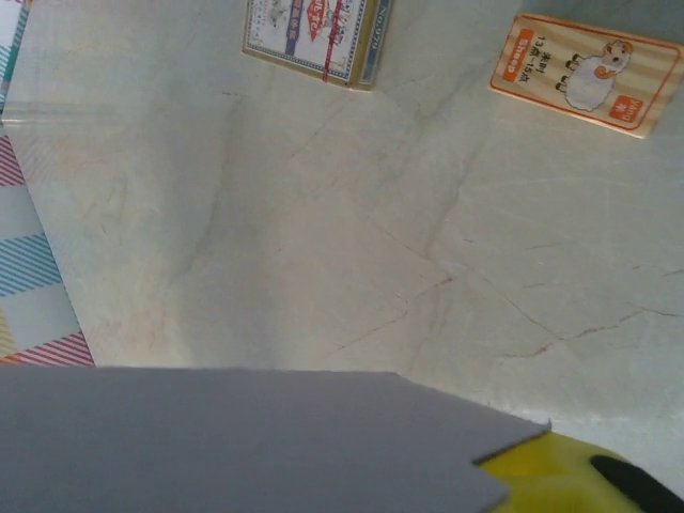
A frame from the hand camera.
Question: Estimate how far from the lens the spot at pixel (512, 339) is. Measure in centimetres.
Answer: 20.4 centimetres

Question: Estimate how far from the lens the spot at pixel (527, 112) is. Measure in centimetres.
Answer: 17.5 centimetres

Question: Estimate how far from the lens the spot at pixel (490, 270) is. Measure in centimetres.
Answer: 20.3 centimetres

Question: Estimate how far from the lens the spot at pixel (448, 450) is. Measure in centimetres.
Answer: 6.7 centimetres

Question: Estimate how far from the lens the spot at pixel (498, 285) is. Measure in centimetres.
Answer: 20.2 centimetres

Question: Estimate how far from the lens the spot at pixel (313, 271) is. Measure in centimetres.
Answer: 28.1 centimetres

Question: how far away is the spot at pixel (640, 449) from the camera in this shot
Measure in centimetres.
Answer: 17.8 centimetres

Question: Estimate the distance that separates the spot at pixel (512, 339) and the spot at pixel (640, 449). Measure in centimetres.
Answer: 6.7 centimetres

